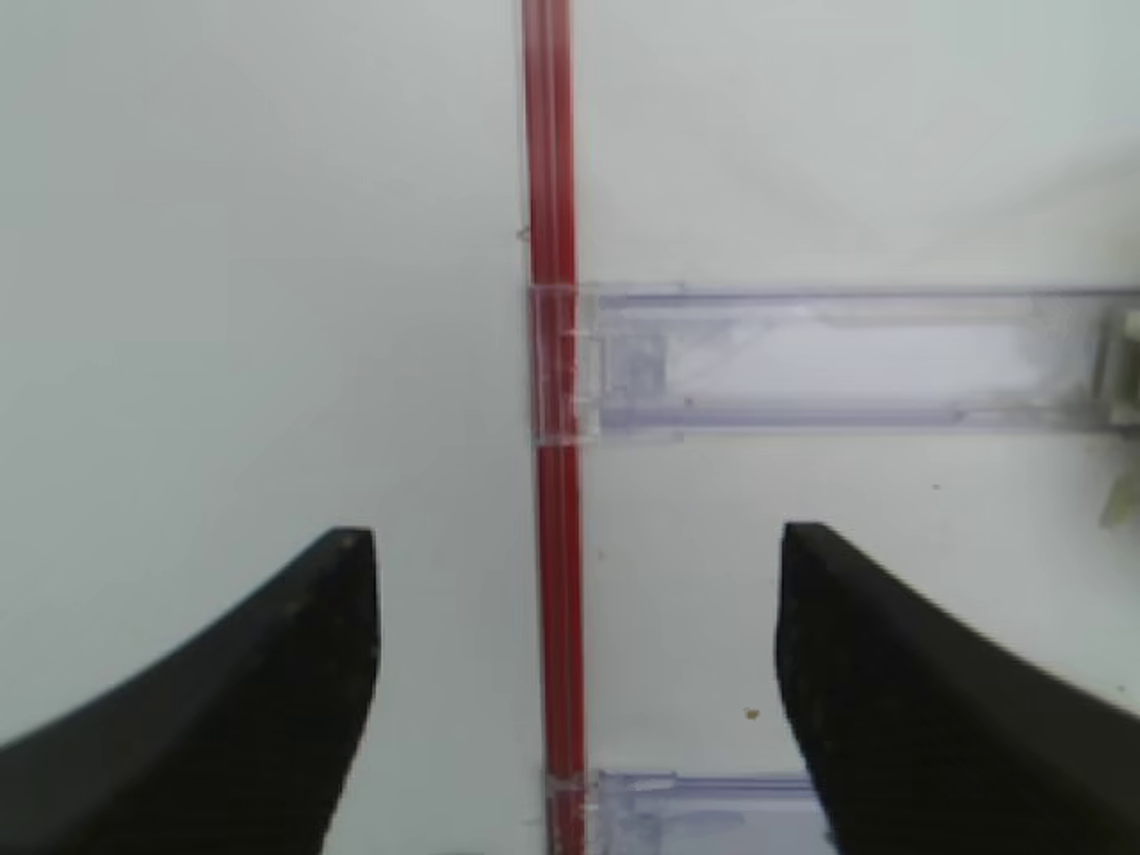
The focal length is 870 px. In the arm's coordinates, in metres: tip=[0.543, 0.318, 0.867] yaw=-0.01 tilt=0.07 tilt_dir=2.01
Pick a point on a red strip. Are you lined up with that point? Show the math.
Red strip: at (567, 551)
Where the gripper would land: (584, 379)
Gap right in the picture ≈ -0.005 m
Gap up in the picture ≈ -0.047 m
Picture right, in the arm's axes = (cos(yaw), sin(yaw)) = (cos(-0.01), sin(-0.01)) = (1.000, -0.010)
Picture up, in the arm's axes = (-sin(yaw), cos(yaw)) = (0.010, 1.000)
Move = gap right × picture right + gap up × picture up = -0.005 × (1.000, -0.010) + (-0.047) × (0.010, 1.000) = (-0.005, -0.047) m
Goal = tip + move = (0.543, 0.318) + (-0.005, -0.047) = (0.538, 0.271) m
Length of the move = √((-0.005)² + (-0.047)²) = 0.047 m
Lined up (within 0.02 m)? 0.047 ≥ 0.02, so no
